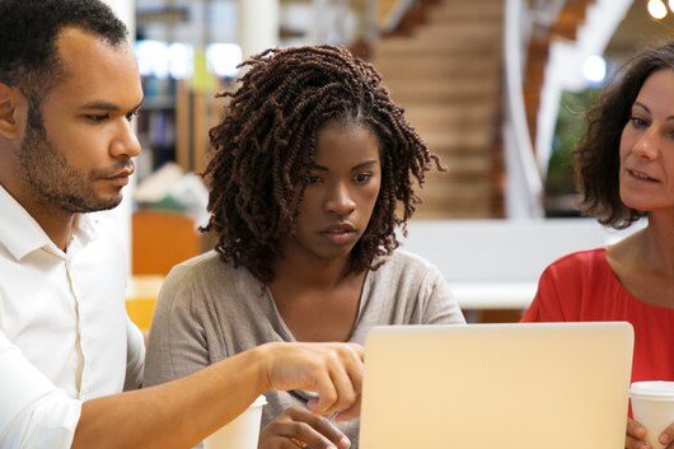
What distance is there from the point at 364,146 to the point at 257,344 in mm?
394

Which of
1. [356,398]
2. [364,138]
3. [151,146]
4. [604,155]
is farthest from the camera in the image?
[151,146]

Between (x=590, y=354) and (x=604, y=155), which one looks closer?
(x=590, y=354)

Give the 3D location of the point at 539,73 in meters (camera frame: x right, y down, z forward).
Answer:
(1.87, -1.39, 10.67)

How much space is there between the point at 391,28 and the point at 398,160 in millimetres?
9644

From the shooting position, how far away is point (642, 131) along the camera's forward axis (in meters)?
2.23

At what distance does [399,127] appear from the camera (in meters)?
2.12

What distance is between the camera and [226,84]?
37.3ft

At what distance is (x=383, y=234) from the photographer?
7.05ft

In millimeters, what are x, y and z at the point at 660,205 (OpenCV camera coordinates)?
(610, -36, 2180)

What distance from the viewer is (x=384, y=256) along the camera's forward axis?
2167 millimetres

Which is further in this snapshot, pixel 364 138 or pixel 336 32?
pixel 336 32

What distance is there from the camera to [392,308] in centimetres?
212

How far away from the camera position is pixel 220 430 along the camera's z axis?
1.60 metres

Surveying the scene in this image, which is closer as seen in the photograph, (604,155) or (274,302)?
(274,302)

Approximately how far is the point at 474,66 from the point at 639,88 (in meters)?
8.21

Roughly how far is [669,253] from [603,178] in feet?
0.93

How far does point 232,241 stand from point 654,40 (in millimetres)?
1034

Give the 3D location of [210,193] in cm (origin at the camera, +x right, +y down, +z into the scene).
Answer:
(-24, -6, 216)

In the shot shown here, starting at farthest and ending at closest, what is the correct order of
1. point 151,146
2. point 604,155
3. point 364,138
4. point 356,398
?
1. point 151,146
2. point 604,155
3. point 364,138
4. point 356,398

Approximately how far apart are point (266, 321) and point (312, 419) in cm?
36

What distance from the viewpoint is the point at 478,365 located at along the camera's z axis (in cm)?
146

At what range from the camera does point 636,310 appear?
218 cm
